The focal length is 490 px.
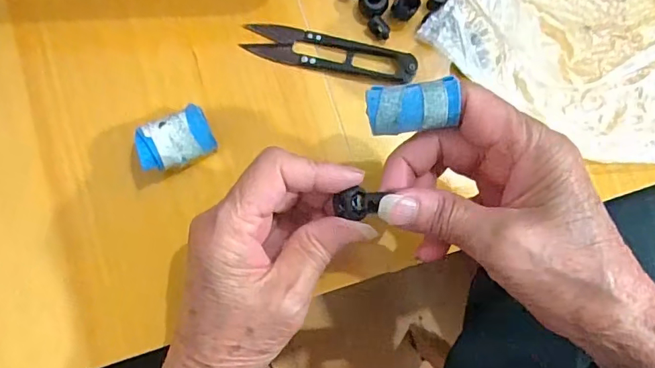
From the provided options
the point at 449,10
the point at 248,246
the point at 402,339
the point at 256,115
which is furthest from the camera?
the point at 402,339

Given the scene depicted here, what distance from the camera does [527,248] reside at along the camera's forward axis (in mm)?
188

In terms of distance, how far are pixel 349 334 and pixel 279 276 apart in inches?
22.21

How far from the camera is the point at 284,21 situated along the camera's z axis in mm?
296

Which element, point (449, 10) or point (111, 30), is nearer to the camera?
point (449, 10)

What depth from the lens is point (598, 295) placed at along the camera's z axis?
0.605ft

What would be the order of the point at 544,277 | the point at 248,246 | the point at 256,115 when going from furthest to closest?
the point at 256,115, the point at 248,246, the point at 544,277

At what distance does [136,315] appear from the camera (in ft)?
0.869

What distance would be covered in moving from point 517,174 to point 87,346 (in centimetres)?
23.0

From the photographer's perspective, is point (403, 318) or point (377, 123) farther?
point (403, 318)

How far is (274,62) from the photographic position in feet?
0.958

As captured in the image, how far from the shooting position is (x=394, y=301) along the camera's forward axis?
2.478 ft

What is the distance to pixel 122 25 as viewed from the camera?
29.2cm

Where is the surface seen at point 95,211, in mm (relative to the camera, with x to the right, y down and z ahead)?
(-128, 15, 271)

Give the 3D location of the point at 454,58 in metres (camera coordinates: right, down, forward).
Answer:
(0.066, -0.065, 0.255)

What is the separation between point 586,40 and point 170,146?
0.257m

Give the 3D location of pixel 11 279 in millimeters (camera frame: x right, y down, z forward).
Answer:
(-171, 51, 265)

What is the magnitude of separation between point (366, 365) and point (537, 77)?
1.897 feet

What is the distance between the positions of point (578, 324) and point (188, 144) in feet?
0.661

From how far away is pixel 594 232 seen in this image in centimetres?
18.9

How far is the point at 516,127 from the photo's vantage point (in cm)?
19.9

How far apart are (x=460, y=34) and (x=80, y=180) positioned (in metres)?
0.223

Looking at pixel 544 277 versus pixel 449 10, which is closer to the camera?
pixel 544 277
